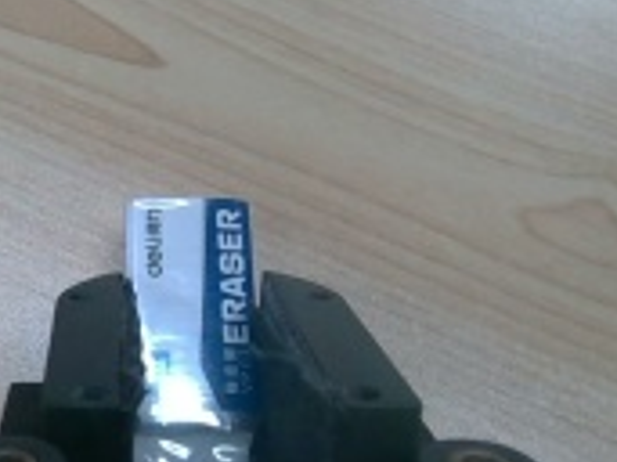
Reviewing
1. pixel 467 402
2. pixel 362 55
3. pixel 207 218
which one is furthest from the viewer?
pixel 362 55

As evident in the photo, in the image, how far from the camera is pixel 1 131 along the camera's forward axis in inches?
4.86

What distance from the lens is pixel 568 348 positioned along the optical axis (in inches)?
4.98

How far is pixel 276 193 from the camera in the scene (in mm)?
129

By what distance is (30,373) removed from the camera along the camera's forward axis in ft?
0.353

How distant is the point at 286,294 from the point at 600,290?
0.061 m

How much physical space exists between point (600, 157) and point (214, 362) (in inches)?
3.22

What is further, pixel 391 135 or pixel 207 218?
pixel 391 135

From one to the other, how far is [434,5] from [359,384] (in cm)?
9.4

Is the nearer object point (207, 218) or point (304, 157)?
point (207, 218)

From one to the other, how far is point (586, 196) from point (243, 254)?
6.6 centimetres

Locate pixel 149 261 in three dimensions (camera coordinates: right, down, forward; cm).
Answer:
(-1.9, 0.4, 9.5)

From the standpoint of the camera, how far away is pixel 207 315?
9.3 centimetres

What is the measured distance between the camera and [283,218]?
12.7 centimetres

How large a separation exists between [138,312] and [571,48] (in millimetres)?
96

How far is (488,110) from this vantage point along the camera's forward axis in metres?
0.143

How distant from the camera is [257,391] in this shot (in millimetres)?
88

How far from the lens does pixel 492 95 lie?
0.144 metres

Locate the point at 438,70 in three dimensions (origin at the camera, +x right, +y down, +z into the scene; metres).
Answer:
(0.021, -0.027, 0.145)

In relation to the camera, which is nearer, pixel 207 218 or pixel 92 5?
pixel 207 218

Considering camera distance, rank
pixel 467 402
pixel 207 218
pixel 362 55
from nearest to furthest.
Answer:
pixel 207 218, pixel 467 402, pixel 362 55

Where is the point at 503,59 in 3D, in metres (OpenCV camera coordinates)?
(0.032, -0.029, 0.148)

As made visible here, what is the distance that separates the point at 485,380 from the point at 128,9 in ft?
0.280
